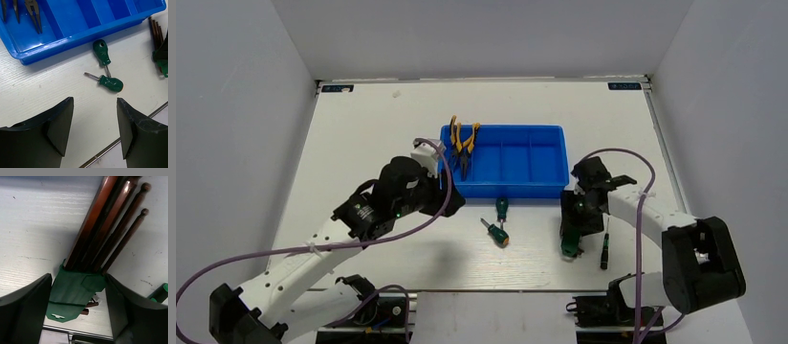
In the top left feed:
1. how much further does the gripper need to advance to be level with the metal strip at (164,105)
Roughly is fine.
14 cm
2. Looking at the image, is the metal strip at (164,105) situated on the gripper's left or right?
Right
